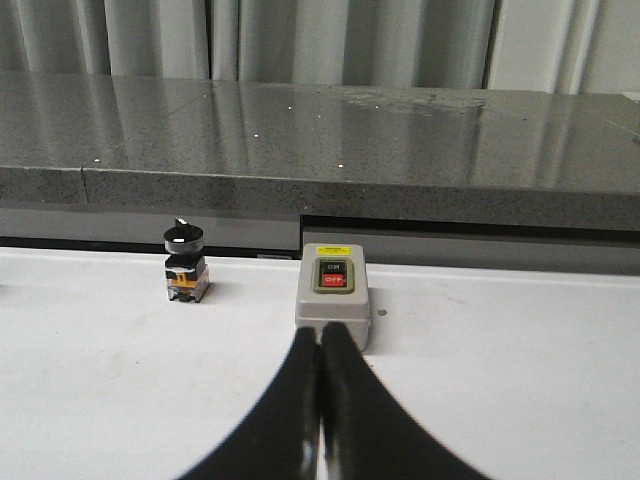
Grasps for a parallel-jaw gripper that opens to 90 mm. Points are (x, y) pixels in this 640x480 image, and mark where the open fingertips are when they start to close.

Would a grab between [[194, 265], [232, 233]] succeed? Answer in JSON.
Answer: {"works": false, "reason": "blocked"}

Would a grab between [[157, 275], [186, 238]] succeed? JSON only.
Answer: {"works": true}

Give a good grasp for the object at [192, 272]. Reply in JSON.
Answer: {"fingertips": [[153, 255], [213, 259]]}

